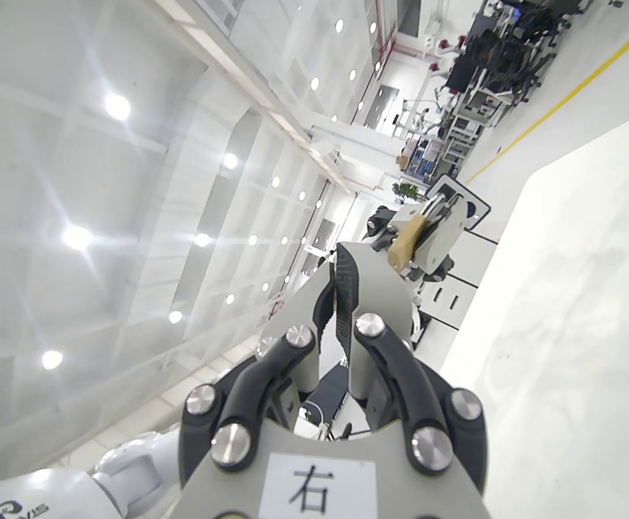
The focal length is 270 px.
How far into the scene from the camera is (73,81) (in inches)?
86.54

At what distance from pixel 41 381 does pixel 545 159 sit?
220.02 inches

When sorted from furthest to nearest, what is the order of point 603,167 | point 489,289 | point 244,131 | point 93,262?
point 244,131, point 93,262, point 489,289, point 603,167

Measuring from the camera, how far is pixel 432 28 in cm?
524.6

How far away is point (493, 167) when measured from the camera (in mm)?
3585

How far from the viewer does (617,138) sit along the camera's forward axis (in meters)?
0.297

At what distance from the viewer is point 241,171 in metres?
4.411

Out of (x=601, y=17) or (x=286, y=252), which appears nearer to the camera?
(x=601, y=17)

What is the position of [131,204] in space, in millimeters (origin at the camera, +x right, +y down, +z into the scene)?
(-2096, -644, 3111)

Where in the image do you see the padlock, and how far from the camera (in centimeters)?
[405,241], 17.0 centimeters

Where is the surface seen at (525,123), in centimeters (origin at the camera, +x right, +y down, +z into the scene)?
(255.9, -165.4, 307.9)

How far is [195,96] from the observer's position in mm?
3233

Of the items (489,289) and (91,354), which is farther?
(91,354)

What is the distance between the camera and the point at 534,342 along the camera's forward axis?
32.3cm

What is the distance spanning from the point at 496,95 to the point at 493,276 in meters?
4.628

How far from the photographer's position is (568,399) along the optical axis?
23.6 cm

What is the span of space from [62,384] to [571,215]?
4.661 m

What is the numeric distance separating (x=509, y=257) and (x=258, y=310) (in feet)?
21.015
